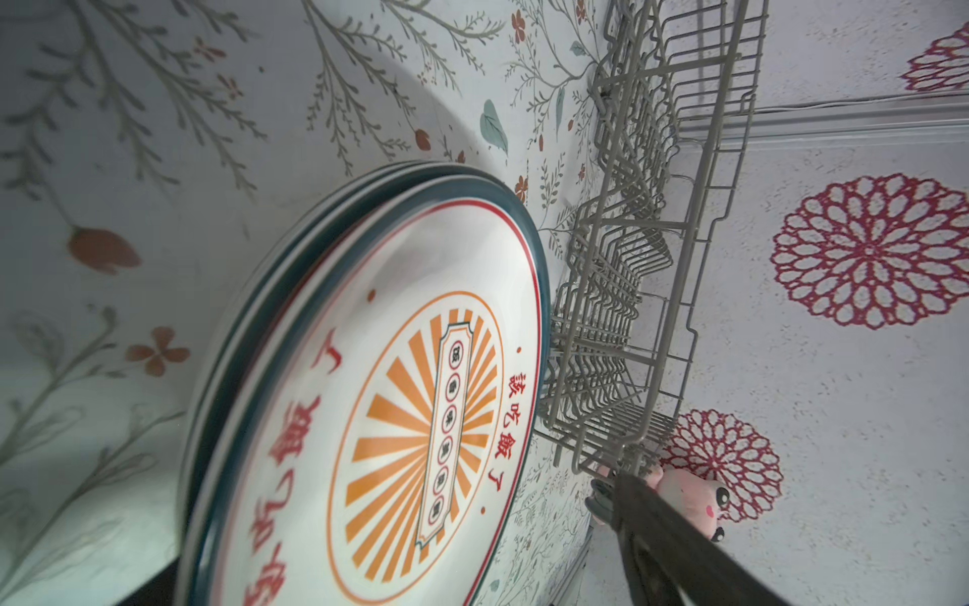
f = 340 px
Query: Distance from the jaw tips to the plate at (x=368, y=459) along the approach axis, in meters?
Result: 0.014 meters.
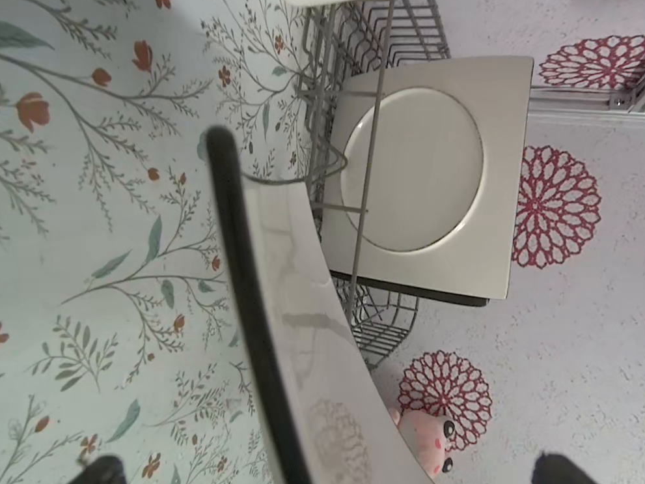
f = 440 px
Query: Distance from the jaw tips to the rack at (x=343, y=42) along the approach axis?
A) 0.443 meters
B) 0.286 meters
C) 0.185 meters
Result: A)
